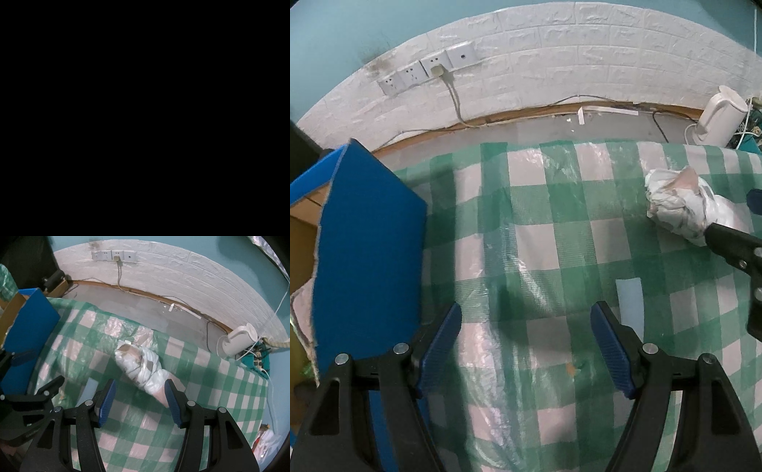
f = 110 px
the green checked tablecloth located at 208,390 range from camera	184mm
viewer distance to pixel 159,440	159mm
depth at pixel 152,414	174mm
pixel 119,340 to the green checked tablecloth located at 208,390 dist	199mm
pixel 136,313 z-depth	688mm
pixel 119,340 distance from lens	200mm
dist pixel 132,370 to pixel 159,440	143mm
pixel 125,406 / pixel 136,313 distance	620mm
